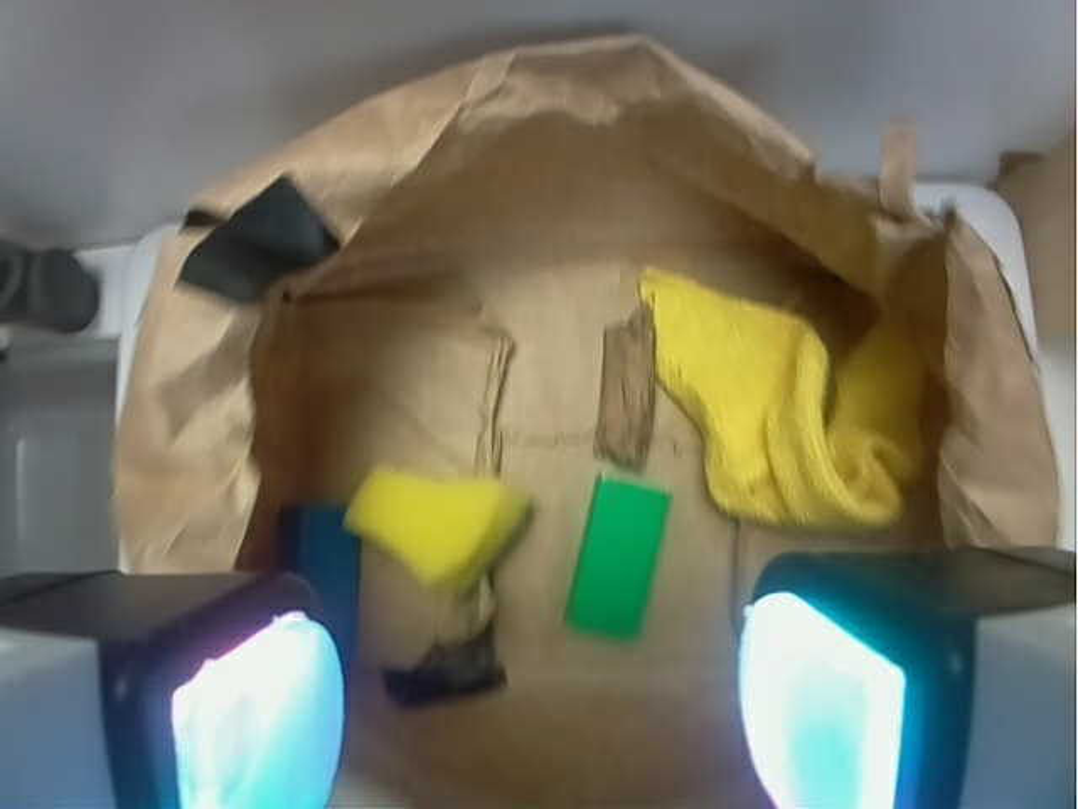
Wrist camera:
Prompt: gripper aperture needed for the green block at column 617, row 555? Reply in plain English.
Response: 0.031 m or so.

Prompt: Between the wood chip at column 627, row 386 and the blue block at column 320, row 557, what's the distance? Reply in plain English.
Response: About 0.135 m, straight-line.

Prompt: Which is the closer of the two, the yellow cloth at column 767, row 413 or the brown paper bag at column 186, row 422? Reply in plain English.
Response: Closer: the brown paper bag

Prompt: Width of the wood chip at column 627, row 386 greater than 0.033 m?
Response: nope

